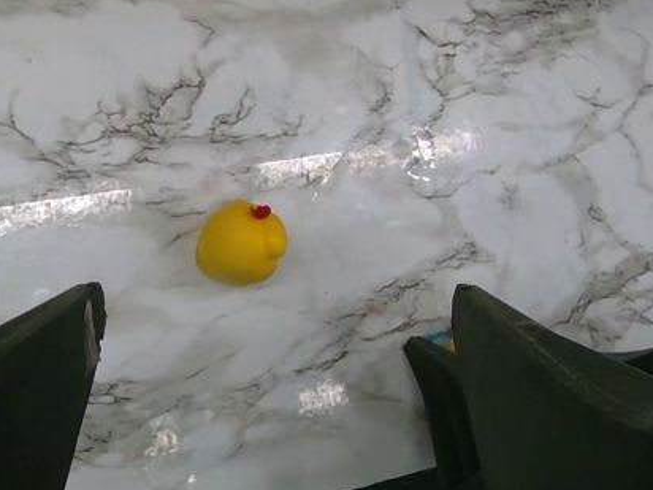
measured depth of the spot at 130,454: 30.0 centimetres.
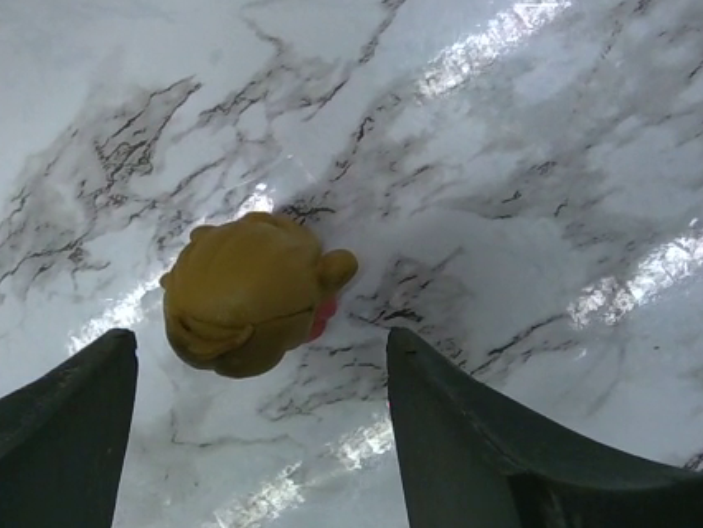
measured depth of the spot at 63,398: 9.9 centimetres.
